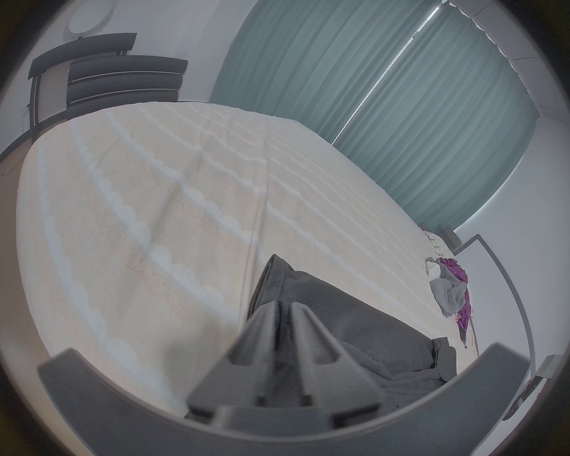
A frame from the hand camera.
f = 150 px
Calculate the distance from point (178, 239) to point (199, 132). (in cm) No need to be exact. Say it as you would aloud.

Twenty-six centimetres

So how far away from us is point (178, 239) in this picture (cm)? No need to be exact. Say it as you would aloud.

Twelve centimetres

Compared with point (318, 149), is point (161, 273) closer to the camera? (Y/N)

Y

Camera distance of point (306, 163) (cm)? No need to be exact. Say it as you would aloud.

Forty-two centimetres

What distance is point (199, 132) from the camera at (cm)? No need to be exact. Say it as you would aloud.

Twenty-six centimetres

